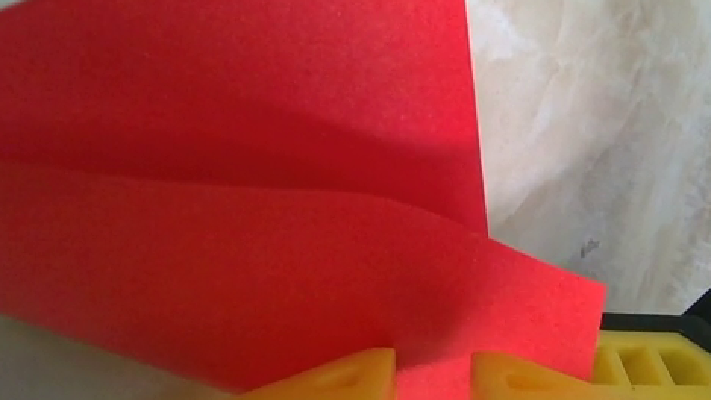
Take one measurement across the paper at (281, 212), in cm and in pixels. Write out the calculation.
True size: about 7.4 cm
Opposite edges: (5, 311), (478, 142)
Size in the image = sqrt((478 - 5)^2 + (311 - 142)^2) = 502 px
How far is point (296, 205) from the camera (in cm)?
7.8
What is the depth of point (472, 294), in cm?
9.7
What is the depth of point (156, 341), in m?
0.073
